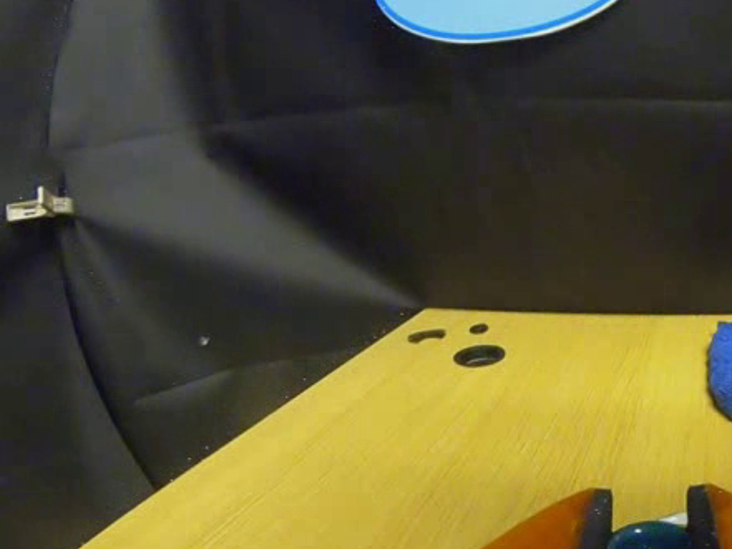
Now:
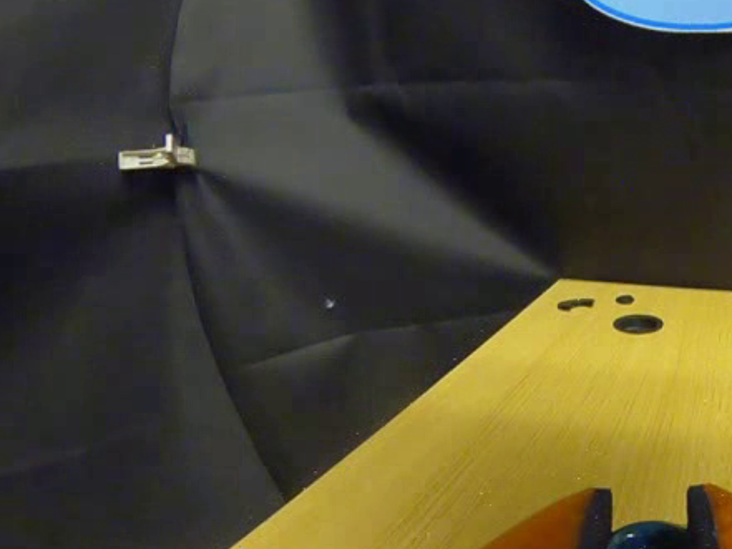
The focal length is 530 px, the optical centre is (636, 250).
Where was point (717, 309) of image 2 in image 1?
[570, 336]
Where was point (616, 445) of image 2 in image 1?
[399, 491]
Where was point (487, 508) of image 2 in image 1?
[263, 547]
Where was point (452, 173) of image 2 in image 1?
[299, 206]
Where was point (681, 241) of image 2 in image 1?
[523, 264]
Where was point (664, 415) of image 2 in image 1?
[460, 459]
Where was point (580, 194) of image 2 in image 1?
[416, 221]
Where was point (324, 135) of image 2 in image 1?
[185, 175]
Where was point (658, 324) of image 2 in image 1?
[500, 355]
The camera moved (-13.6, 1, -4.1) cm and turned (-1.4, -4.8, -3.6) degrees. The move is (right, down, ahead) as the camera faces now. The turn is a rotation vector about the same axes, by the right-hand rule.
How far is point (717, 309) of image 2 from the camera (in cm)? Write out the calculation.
Match in image 1: (570, 336)
Lens distortion: too large to triangulate
Depth: about 64.6 cm
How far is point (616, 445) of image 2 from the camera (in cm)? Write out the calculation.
Match in image 1: (399, 491)
Lens distortion: too large to triangulate
Depth: about 36.9 cm
